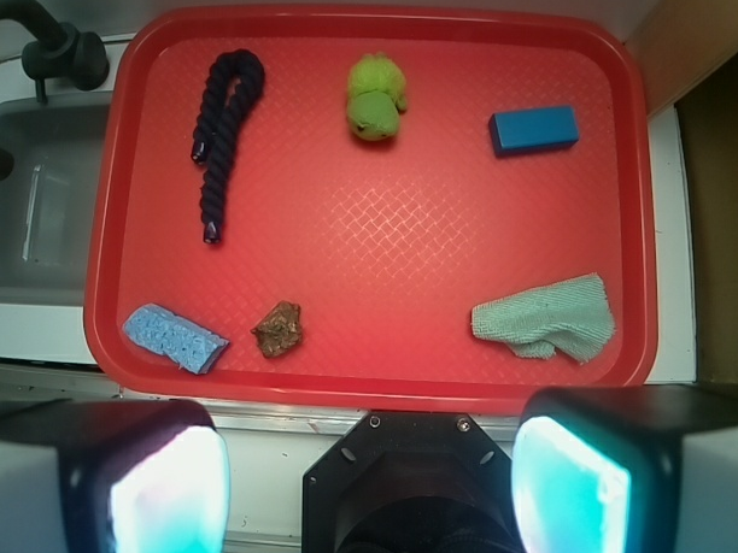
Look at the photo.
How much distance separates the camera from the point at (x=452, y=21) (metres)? 0.324 metres
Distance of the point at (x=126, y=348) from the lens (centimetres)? 30.5 centimetres
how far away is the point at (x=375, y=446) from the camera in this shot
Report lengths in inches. 10.9 inches
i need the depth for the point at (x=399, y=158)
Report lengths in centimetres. 32.7 centimetres
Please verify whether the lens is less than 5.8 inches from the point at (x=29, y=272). Nope
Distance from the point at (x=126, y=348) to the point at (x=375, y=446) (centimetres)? 21.1 centimetres
